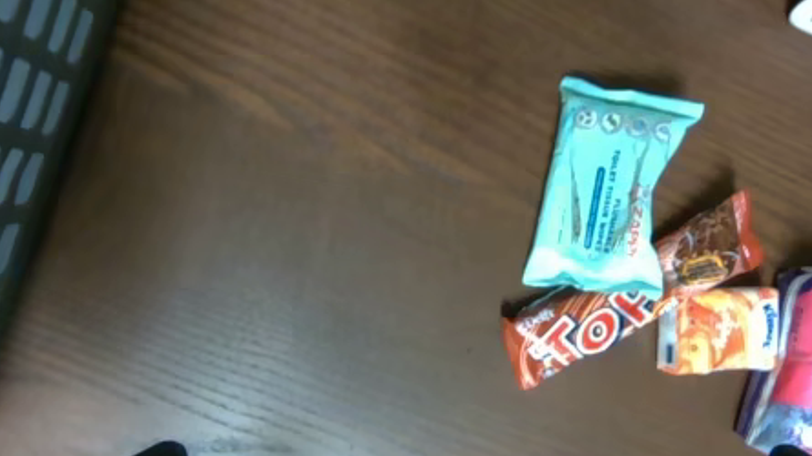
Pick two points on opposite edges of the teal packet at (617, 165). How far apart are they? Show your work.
Physical size ≈ 12.1 cm
Edge pixels: (592, 291), (633, 92)
Size in the image = sqrt((633 - 592)^2 + (291 - 92)^2) = 203 px
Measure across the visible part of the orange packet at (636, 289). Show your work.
Physical size ≈ 17.0 cm
Edge pixels: (509, 358), (750, 229)
Size in the image = sqrt((750 - 509)^2 + (358 - 229)^2) = 273 px
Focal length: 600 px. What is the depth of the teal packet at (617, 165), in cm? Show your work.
Distance from the camera = focal length * physical size / size in the image = 600 * 12.1 / 203 = 35.8 cm
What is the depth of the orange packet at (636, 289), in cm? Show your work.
Distance from the camera = focal length * physical size / size in the image = 600 * 17.0 / 273 = 37.4 cm
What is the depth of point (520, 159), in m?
0.374
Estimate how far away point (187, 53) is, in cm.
33.7
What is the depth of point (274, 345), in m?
0.355
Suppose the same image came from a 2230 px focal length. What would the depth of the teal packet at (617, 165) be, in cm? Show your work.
Distance from the camera = focal length * physical size / size in the image = 2230 * 12.1 / 203 = 132.9 cm
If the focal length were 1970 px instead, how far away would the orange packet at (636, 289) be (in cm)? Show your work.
Distance from the camera = focal length * physical size / size in the image = 1970 * 17.0 / 273 = 122.7 cm
